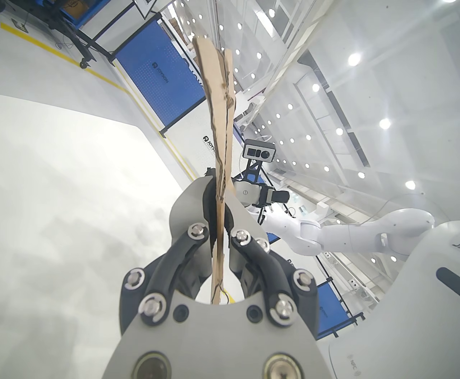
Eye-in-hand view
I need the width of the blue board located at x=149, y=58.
89.2 cm, roughly.
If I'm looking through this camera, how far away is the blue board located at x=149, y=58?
273.3 cm or so.
